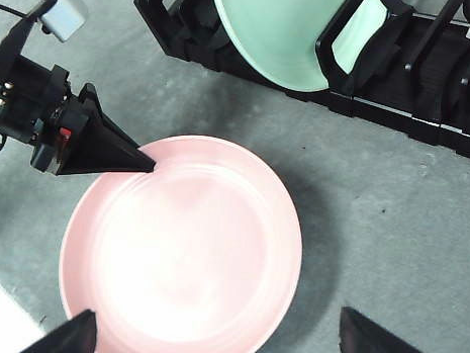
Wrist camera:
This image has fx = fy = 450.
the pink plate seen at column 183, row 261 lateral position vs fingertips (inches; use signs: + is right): -1.2
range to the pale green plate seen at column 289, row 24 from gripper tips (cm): 34.4
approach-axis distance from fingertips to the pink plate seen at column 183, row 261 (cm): 25.7
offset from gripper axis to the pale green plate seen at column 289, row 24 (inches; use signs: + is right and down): (2.5, -3.2)
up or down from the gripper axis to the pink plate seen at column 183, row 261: down
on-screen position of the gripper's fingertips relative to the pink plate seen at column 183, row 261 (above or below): below
